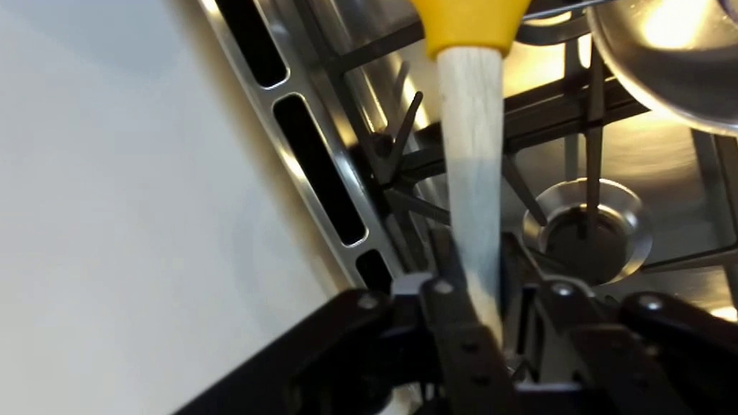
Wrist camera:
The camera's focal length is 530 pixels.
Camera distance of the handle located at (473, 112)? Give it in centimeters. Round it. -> about 15 centimeters
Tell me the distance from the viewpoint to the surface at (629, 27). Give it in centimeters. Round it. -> about 33 centimeters
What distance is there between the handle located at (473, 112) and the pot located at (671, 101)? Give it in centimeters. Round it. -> about 18 centimeters
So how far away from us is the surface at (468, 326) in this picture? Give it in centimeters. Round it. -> about 10 centimeters
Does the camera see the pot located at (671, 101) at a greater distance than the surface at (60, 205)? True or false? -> false
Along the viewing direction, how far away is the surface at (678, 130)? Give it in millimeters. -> about 428 millimeters
